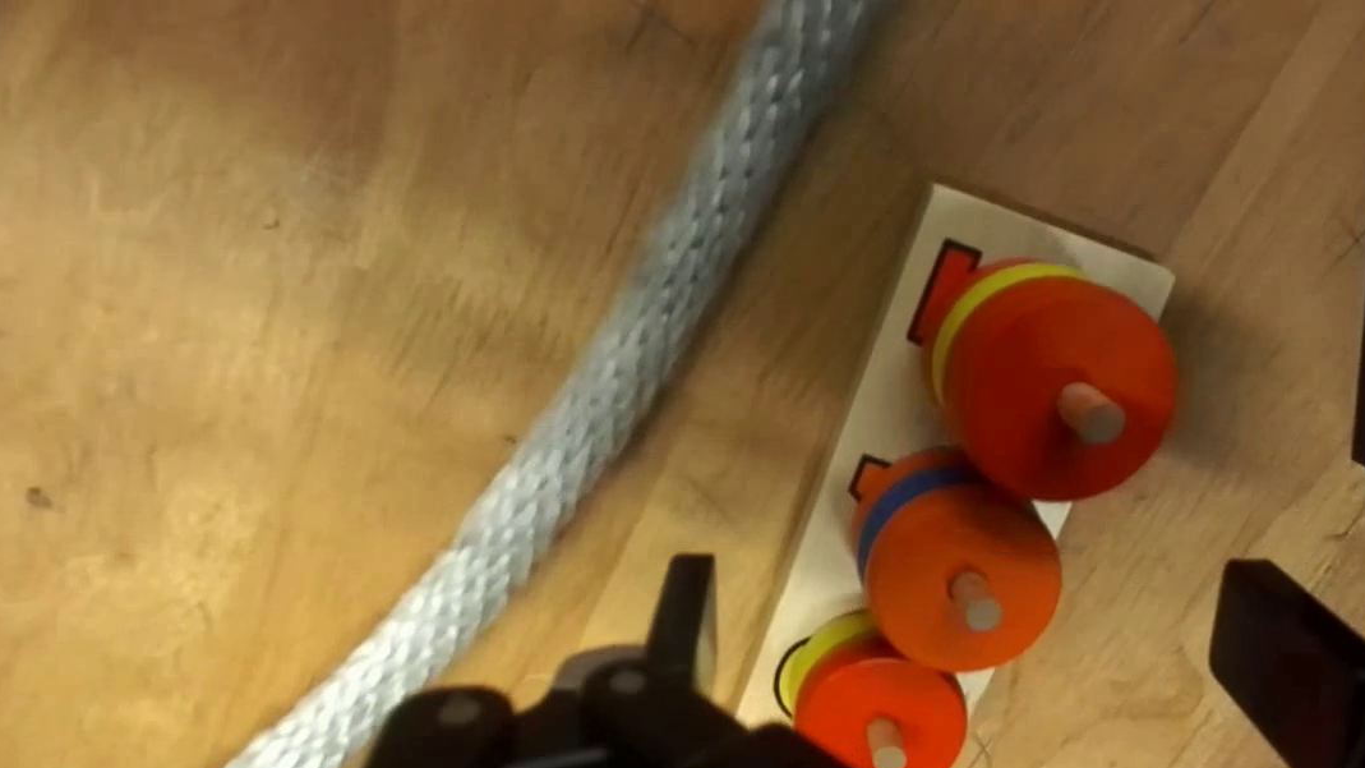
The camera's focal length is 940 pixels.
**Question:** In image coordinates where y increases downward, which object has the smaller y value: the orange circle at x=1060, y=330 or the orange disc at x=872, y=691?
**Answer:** The orange circle.

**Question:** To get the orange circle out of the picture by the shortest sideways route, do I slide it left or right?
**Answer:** Right.

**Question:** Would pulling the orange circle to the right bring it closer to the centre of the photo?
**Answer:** No.

